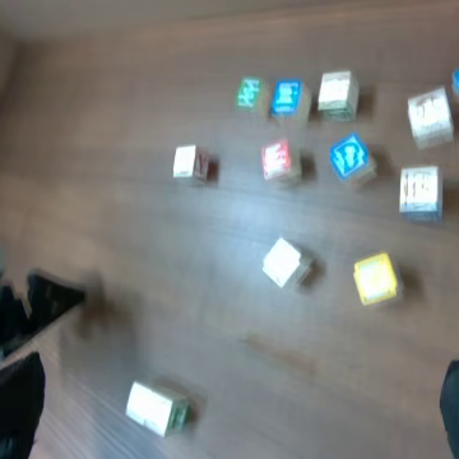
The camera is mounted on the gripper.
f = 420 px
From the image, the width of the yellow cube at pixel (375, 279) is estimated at 33 mm.
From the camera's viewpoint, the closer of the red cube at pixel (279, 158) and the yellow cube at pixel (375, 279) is the yellow cube.
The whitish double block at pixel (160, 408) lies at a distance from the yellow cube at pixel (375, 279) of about 258 mm.
